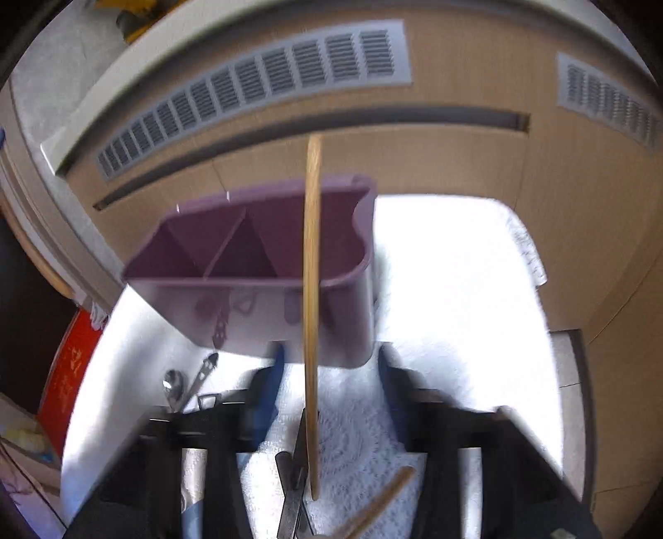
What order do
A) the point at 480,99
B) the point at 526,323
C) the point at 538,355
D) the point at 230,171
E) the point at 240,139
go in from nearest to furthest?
1. the point at 538,355
2. the point at 526,323
3. the point at 480,99
4. the point at 240,139
5. the point at 230,171

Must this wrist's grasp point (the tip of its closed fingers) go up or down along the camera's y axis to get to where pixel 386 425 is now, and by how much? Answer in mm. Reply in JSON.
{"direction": "down", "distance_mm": 62}

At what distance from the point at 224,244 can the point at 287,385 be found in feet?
0.379

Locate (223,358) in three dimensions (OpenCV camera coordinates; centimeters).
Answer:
(-9.7, 7.1, 21.2)

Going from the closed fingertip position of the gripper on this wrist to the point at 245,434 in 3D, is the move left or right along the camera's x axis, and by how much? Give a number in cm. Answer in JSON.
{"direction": "left", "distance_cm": 2.8}

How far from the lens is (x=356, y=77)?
0.211 meters

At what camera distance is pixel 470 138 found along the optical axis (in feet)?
0.774

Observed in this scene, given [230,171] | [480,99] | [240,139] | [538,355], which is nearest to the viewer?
[538,355]

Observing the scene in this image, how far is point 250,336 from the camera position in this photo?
16.3cm

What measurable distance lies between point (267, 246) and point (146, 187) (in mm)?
389

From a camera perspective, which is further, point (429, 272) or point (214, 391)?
point (429, 272)

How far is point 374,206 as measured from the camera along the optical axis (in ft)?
0.446

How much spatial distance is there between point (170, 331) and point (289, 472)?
0.201m

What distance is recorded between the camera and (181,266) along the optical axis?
21.5 cm

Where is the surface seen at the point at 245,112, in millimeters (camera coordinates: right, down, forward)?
(-106, -213, 258)

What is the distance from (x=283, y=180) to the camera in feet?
1.104

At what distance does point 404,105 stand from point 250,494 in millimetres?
394

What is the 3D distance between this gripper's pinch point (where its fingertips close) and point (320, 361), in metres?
0.054

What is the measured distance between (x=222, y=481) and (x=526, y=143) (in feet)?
1.276

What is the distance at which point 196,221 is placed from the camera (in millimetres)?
190

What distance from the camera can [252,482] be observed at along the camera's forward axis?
13.7cm

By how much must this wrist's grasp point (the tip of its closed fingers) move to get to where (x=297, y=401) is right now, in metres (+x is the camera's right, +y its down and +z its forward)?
(-0.025, 0.054, 0.047)

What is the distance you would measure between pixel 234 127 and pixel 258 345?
0.918 feet

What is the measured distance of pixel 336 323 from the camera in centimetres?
12.8

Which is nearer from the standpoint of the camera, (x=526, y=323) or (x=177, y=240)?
(x=526, y=323)

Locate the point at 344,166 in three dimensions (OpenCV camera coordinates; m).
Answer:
(0.020, -0.147, 0.305)

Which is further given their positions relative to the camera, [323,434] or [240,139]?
[240,139]
